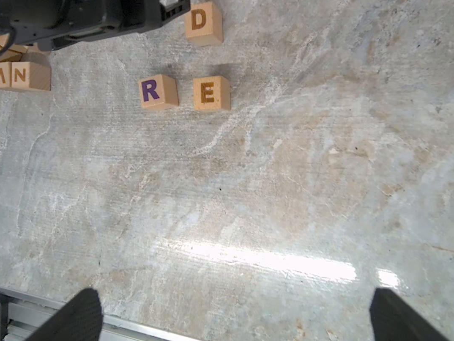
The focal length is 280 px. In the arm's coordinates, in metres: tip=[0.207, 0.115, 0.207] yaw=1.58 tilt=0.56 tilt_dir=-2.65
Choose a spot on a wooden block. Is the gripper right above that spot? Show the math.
Wooden block: at (212, 89)
Going straight down, the gripper lands at: (297, 200)
Gap right in the image ≈ -0.079 m
Gap up in the image ≈ 0.102 m
Image right, in the arm's axes = (cos(yaw), sin(yaw)) = (cos(1.58), sin(1.58)) = (-0.009, 1.000)
Image up, in the arm's axes = (-sin(yaw), cos(yaw)) = (-1.000, -0.009)
Move = gap right · image right + gap up · image up = -0.079 · (-0.009, 1.000) + 0.102 · (-1.000, -0.009) = (-0.101, -0.080) m
New position = tip + move = (0.207, 0.115) + (-0.101, -0.080) = (0.106, 0.035) m
Length of the move = √((-0.101)² + (-0.080)²) = 0.129 m
Lined up (within 0.02 m)? 0.129 ≥ 0.02, so no
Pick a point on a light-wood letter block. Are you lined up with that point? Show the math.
Light-wood letter block: at (158, 87)
Going straight down, the gripper lands at: (297, 200)
Gap right in the image ≈ -0.139 m
Gap up in the image ≈ 0.106 m
Image right, in the arm's axes = (cos(yaw), sin(yaw)) = (cos(1.58), sin(1.58)) = (-0.009, 1.000)
Image up, in the arm's axes = (-sin(yaw), cos(yaw)) = (-1.000, -0.009)
Move = gap right · image right + gap up · image up = -0.139 · (-0.009, 1.000) + 0.106 · (-1.000, -0.009) = (-0.105, -0.140) m
New position = tip + move = (0.207, 0.115) + (-0.105, -0.140) = (0.102, -0.025) m
Length of the move = √((-0.105)² + (-0.140)²) = 0.175 m
Lined up (within 0.02 m)? 0.175 ≥ 0.02, so no
